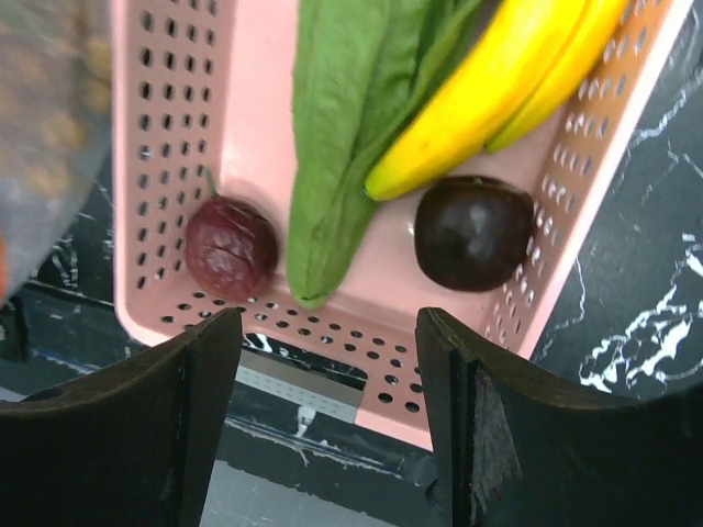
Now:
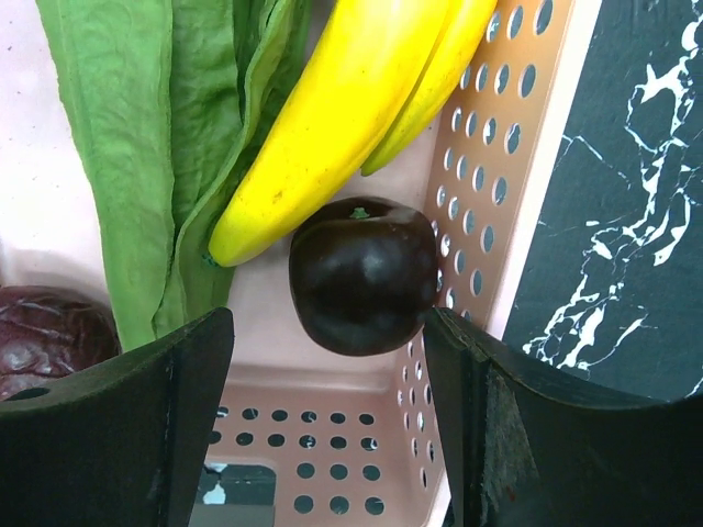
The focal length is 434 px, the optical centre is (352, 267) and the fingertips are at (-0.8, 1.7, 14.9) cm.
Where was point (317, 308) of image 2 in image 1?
[431, 247]
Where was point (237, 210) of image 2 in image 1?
[394, 154]
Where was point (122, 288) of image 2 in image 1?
[299, 202]
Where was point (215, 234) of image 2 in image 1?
[373, 172]
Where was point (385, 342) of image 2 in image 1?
[477, 283]
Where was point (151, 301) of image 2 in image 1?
[316, 215]
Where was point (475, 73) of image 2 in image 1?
[589, 86]
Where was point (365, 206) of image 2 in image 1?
[483, 179]
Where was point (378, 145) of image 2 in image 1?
[502, 127]
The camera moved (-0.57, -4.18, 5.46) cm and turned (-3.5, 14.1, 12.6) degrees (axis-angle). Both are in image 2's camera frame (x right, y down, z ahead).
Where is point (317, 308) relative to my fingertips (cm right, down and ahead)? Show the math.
Match in image 1: (431, 247)
Lens distortion: small
Corrected for the turn = (431, 247) rotated by (3.5, -14.1, -12.6) degrees = (315, 216)
Shift in y = 216 - 308 = -92 px
Pixels from centre = 216 - 267 = -51 px
Depth = (focal length · move down - pixels from centre · move ahead) / shift = (434 · (-4.18) - (-51) · 5.46) / (-92) = (-1814.12 - (-278.46)) / (-92) = -1535.66 / (-92) = 16.7 cm
Right of the camera = (x - centre x) · depth / focal length = (317 - 352) · 16.7 / 434 = -1.3 cm
Down from the camera = (y - centre y) · depth / focal length = (308 - 267) · 16.7 / 434 = 1.6 cm
From the fingertips = (right, down, depth) - fingertips = (-1.3, 1.6, 16.7) - (-0.8, 1.7, 14.9) = (-0.5, -0.1, 1.8) cm
Would closing now pinch that exact spot? maybe
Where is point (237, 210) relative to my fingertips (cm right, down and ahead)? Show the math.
Match in image 1: (394, 154)
Lens distortion: small
Corrected for the turn = (394, 154) rotated by (3.5, -14.1, -12.6) degrees = (257, 129)
Shift in y = 129 - 210 = -81 px
Pixels from centre = 129 - 267 = -138 px
Depth = (focal length · move down - pixels from centre · move ahead) / shift = (434 · (-4.18) - (-138) · 5.46) / (-81) = (-1814.12 - (-753.48)) / (-81) = -1060.64 / (-81) = 13.1 cm
Right of the camera = (x - centre x) · depth / focal length = (237 - 352) · 13.1 / 434 = -3.5 cm
Down from the camera = (y - centre y) · depth / focal length = (210 - 267) · 13.1 / 434 = -1.7 cm
From the fingertips = (right, down, depth) - fingertips = (-3.5, -1.7, 13.1) - (-0.8, 1.7, 14.9) = (-2.7, -3.4, -1.8) cm
Would closing now pinch that exact spot? no
